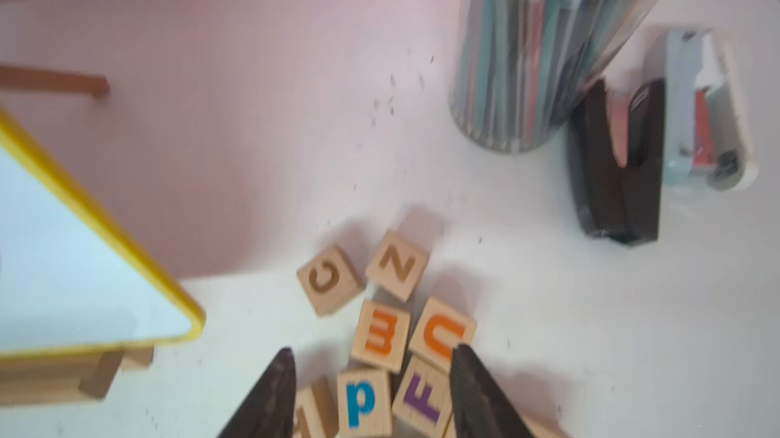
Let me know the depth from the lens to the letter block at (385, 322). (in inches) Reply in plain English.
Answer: The letter block at (385, 322) lies at roughly 8 in from the camera.
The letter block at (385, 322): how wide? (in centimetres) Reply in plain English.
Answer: The true width of the letter block at (385, 322) is 3 cm.
